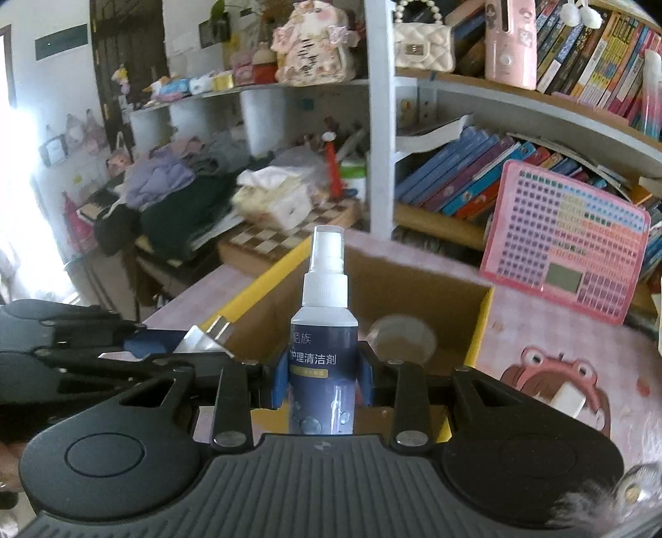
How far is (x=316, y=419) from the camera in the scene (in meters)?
0.124

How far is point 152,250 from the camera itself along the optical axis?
615 millimetres

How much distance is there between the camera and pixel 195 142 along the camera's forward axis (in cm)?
77.4

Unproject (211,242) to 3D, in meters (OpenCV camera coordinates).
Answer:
(-0.216, -0.066, 0.590)

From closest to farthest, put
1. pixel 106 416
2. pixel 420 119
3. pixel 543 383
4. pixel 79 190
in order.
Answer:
pixel 106 416, pixel 543 383, pixel 420 119, pixel 79 190

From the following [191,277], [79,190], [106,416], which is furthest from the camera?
[79,190]

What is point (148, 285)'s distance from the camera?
72.6 cm

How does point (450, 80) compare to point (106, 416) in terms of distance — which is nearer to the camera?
point (106, 416)

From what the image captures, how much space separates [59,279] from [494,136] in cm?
285.4

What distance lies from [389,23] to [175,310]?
600 mm

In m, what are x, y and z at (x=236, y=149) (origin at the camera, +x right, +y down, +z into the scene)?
(-0.198, -0.299, 0.673)

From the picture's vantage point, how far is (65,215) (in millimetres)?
1797

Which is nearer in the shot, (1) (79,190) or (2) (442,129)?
(2) (442,129)

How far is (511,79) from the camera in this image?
0.323 metres

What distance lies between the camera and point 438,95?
0.632 meters

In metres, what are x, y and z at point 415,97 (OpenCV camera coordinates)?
(0.231, -0.428, 0.633)

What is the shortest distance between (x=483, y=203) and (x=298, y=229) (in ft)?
1.201

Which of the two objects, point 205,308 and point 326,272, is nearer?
point 326,272

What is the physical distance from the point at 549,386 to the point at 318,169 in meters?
0.607

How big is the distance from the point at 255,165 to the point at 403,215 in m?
0.379

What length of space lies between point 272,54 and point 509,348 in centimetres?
76.8

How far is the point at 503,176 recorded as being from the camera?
1.463 feet

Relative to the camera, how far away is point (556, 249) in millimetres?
413
